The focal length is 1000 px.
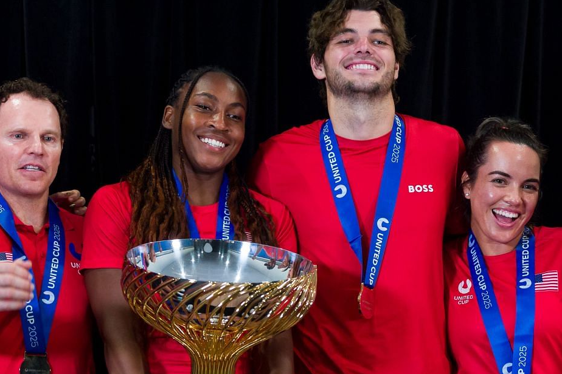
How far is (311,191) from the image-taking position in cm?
310

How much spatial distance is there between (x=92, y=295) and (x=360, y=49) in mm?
1193

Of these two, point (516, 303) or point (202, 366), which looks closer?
point (202, 366)

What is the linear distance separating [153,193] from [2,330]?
56 cm

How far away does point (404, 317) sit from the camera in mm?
2977

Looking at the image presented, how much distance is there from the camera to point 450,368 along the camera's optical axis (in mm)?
3093

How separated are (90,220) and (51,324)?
1.02 feet

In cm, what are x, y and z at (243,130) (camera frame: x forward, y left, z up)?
(294, 11, 16)

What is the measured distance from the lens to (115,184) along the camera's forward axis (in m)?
2.83

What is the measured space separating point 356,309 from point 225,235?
487 millimetres

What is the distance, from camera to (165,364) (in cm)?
267

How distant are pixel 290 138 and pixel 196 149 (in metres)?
0.48

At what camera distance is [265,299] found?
7.23 feet

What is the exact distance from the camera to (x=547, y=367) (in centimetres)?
296

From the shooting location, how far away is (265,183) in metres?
3.17

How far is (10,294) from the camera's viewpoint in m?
2.16

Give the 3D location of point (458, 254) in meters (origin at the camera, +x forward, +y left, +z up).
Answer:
(3.20, -0.57, -0.22)

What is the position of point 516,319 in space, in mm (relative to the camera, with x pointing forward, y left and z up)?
(2982, -701, -397)

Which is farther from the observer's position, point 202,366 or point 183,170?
point 183,170

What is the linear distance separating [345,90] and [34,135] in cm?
98
